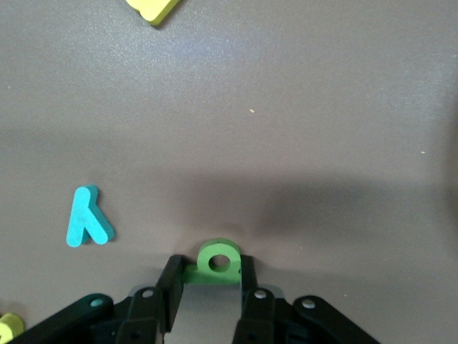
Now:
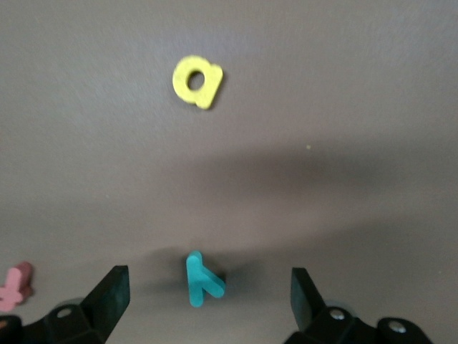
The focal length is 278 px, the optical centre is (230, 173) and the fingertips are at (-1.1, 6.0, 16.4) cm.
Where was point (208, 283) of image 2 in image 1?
[92, 223]
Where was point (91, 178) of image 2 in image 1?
out of view
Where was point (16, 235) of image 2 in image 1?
out of view
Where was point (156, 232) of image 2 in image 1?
[55, 150]
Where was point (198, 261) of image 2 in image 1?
[90, 196]
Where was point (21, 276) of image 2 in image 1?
out of view
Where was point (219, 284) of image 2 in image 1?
[104, 229]
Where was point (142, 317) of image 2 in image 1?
[12, 238]
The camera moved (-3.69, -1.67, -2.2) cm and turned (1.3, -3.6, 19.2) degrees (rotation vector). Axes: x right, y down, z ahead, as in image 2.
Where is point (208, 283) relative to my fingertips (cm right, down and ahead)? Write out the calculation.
Same point in image 1: (92, 223)
Lens distortion: small
Corrected for the turn = (92, 223) rotated by (-1.3, 3.6, -19.2) degrees = (136, 267)
Disparity in x = 136 - 208 = -72 px
Pixels from centre = 136 - 230 = -94 px
Depth = (focal length * move right - pixels from centre * move ahead) / disparity = (278 * (-3.69) - (-94) * (-2.2)) / (-72) = (-1025.82 - 206.8) / (-72) = -1232.62 / (-72) = 17.1 cm
Right of the camera = (x - centre x) * depth / focal length = (208 - 230) * 17.1 / 278 = -1.4 cm
Down from the camera = (y - centre y) * depth / focal length = (283 - 173) * 17.1 / 278 = 6.8 cm
Offset = (right, down, depth) - fingertips = (-1.4, 6.8, 17.1) - (-1.1, 6.0, 16.4) = (-0.3, 0.8, 0.7) cm
Between the fingers? maybe
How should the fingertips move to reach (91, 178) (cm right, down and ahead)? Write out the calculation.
Same point in image 1: out of view, so can't triangulate
Depth ~ 17.2 cm
Right of the camera = (x - centre x) * depth / focal length = (91 - 230) * 17.2 / 278 = -8.6 cm
Down from the camera = (y - centre y) * depth / focal length = (178 - 173) * 17.2 / 278 = 0.3 cm
Offset = (right, down, depth) - fingertips = (-8.6, 0.3, 17.2) - (-1.1, 6.0, 16.4) = (-7.5, -5.7, 0.8) cm
Between the fingers? no
